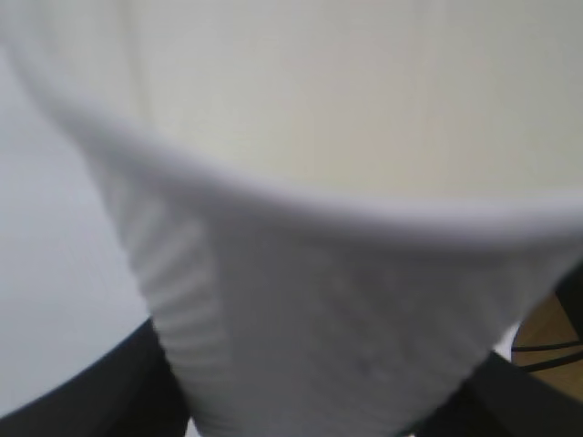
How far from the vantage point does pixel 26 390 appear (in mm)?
228

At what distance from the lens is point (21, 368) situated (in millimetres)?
236

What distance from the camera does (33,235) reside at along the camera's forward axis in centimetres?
30.9

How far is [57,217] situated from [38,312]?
0.276 ft

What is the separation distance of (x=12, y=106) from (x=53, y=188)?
12.4cm

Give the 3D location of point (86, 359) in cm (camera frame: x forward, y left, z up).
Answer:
(24.3, 11.0, -8.4)

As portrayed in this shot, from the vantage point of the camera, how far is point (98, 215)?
0.329 meters

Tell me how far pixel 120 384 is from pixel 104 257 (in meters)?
0.253

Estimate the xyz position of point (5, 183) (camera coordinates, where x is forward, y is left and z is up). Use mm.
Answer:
(348, 220, 15)

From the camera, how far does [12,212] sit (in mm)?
325

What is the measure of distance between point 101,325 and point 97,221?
9.2cm

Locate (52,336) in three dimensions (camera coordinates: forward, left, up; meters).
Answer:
(0.252, 0.133, -0.074)

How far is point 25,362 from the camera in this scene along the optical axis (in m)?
0.238

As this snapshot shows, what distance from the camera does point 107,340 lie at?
252 millimetres

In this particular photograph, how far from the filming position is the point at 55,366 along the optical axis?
23.8 cm

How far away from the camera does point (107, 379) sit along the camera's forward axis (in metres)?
0.067

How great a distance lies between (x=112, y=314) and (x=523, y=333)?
0.255 meters
